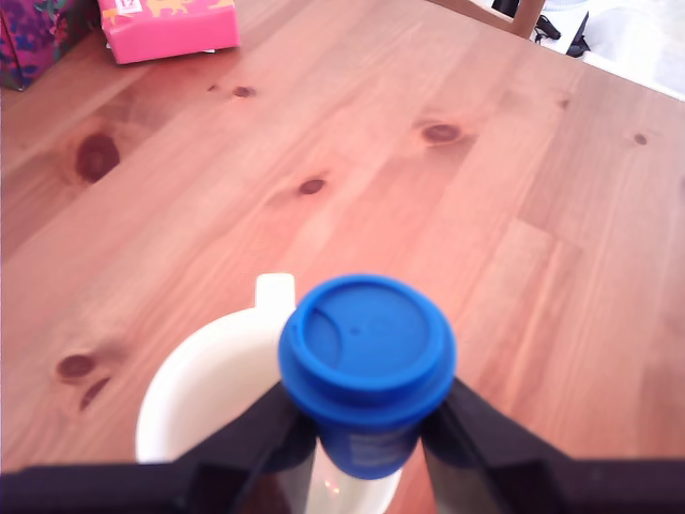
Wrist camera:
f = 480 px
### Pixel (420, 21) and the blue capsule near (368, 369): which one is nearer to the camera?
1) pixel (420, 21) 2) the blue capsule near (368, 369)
2)

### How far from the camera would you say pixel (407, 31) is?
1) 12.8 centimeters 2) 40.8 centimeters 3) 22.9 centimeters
2)

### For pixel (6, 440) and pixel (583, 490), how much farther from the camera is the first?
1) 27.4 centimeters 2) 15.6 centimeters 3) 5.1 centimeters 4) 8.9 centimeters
2)

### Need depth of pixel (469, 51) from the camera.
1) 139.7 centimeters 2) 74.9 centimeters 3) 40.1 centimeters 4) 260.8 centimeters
3)

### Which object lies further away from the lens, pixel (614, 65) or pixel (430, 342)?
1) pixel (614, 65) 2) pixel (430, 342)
1)

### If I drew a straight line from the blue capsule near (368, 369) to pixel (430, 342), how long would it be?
1.2 centimeters.

